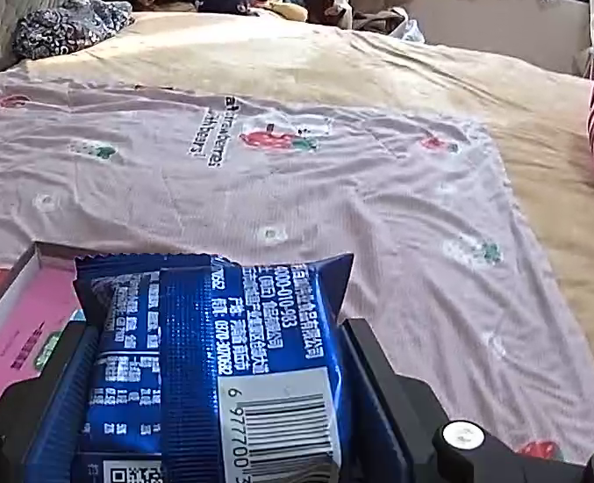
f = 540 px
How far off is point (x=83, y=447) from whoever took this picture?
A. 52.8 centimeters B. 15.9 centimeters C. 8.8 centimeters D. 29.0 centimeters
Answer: C. 8.8 centimeters
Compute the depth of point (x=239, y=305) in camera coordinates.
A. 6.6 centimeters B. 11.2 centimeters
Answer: B. 11.2 centimeters
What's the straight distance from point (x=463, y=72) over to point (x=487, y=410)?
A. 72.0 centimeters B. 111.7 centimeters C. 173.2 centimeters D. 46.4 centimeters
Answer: B. 111.7 centimeters
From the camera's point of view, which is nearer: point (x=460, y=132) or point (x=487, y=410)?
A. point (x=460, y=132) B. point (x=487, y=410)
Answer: B. point (x=487, y=410)
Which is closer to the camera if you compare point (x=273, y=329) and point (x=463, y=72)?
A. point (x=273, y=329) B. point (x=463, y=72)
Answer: A. point (x=273, y=329)
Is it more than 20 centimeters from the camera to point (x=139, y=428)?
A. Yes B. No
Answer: B. No
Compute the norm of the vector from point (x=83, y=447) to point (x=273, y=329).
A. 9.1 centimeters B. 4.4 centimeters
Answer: B. 4.4 centimeters
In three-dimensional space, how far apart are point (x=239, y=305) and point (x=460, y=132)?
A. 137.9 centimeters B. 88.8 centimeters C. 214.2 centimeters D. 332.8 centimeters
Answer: B. 88.8 centimeters
